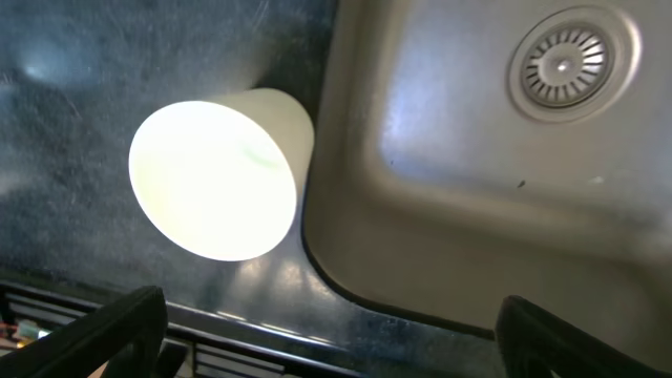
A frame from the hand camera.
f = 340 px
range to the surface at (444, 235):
15.4 inches
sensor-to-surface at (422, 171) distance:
15.8 inches
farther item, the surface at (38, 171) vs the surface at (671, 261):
The surface at (671, 261)
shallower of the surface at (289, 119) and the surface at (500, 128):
The surface at (289, 119)
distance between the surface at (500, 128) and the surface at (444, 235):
5.2 inches
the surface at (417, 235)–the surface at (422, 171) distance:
3.0 inches
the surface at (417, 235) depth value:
15.1 inches
